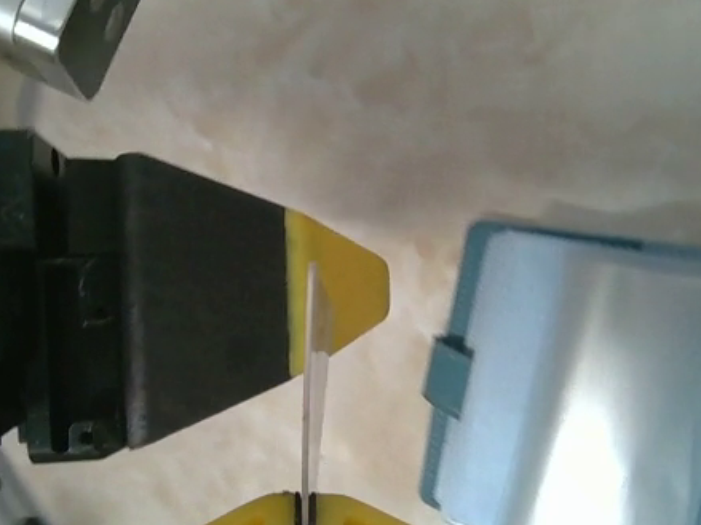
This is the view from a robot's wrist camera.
Measured in 3D, the distance from point <205, 233> to point <126, 146> is 33.4 cm.
As for point <538, 492> and point <256, 47>, the farther away is point <256, 47>.
The estimated depth of point <650, 428> from the camera is 17.0 cm.
Straight-line distance, point <430, 484> to point <355, 75>: 17.4 cm.
Point <355, 75> sits 28.2 cm from the camera.
Measured from the camera, point <126, 146> is 42.6 cm away.
Point <205, 233> lies at roughly 12.5 cm from the camera.
